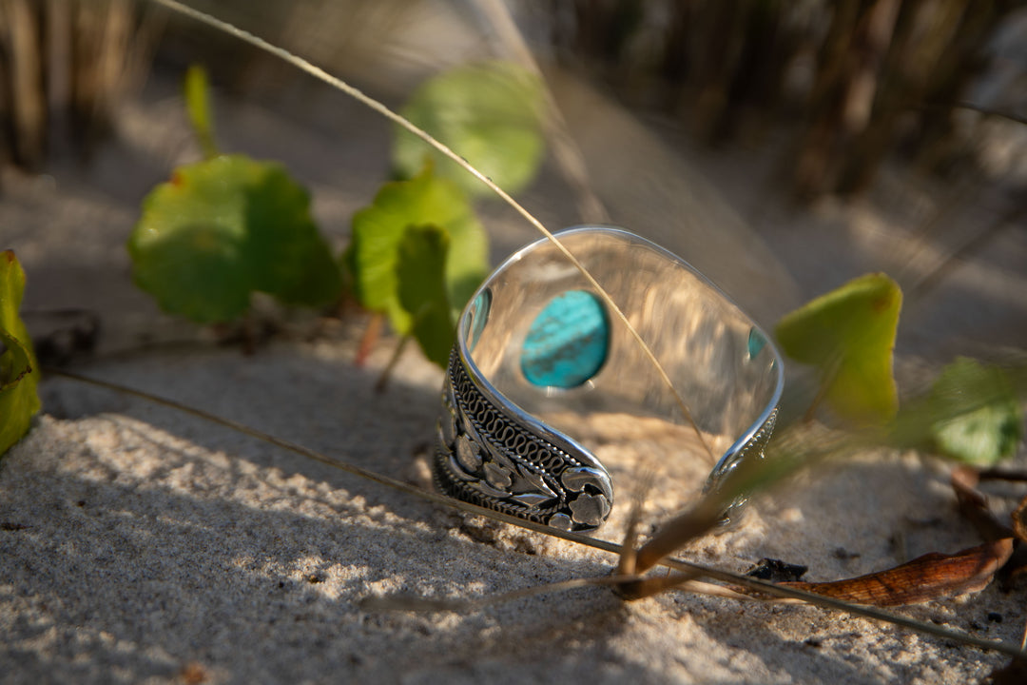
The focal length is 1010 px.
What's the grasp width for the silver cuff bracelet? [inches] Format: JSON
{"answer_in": 2.3}
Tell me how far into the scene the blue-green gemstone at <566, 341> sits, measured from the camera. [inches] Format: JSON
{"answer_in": 8.4}
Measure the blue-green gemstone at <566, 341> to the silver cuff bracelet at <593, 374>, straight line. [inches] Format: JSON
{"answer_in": 0.4}
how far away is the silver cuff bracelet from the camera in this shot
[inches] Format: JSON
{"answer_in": 8.6}
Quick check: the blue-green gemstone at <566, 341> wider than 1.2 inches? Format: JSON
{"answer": false}
